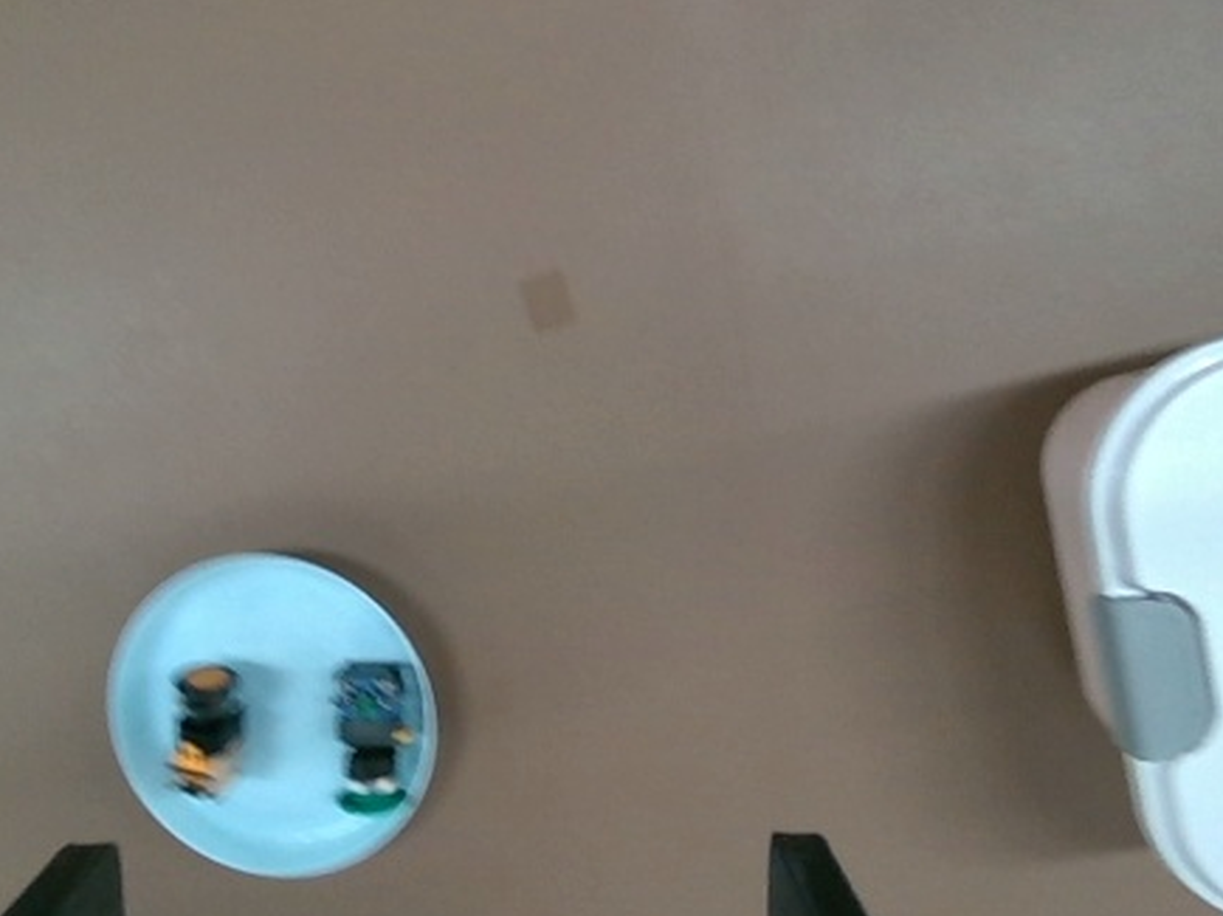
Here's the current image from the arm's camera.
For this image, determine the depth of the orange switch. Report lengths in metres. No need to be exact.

around 0.59 m

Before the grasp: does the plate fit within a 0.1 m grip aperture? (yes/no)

no

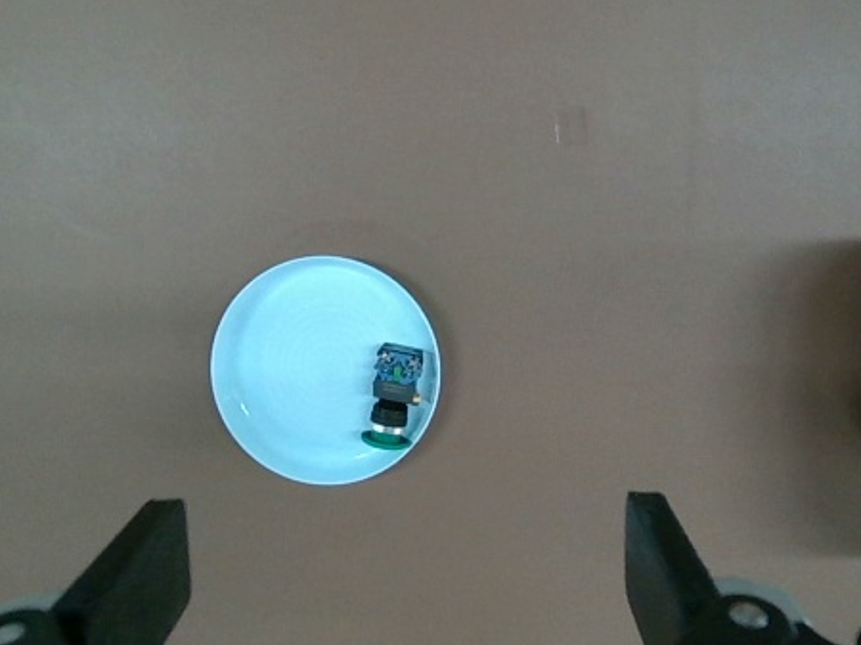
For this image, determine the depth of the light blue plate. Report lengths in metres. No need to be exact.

around 0.60 m

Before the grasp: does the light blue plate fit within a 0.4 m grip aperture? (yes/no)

yes

